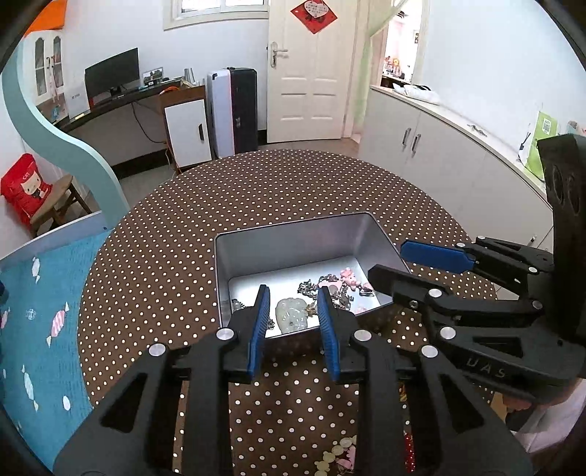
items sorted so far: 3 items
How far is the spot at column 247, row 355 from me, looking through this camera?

Measured from the camera, the spot at column 247, row 355 is 7 cm away.

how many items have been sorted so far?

3 items have been sorted so far.

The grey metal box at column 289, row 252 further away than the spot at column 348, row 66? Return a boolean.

False

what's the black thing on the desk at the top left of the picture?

a computer monitor

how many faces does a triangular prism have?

a triangular prism has five faces.

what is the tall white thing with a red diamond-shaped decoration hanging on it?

it's a door.

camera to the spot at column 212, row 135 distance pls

The spot at column 212, row 135 sits 147 cm from the camera.

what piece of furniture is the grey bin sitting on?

a table with a polka dot cover

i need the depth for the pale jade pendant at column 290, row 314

The pale jade pendant at column 290, row 314 appears at a camera distance of 20 cm.

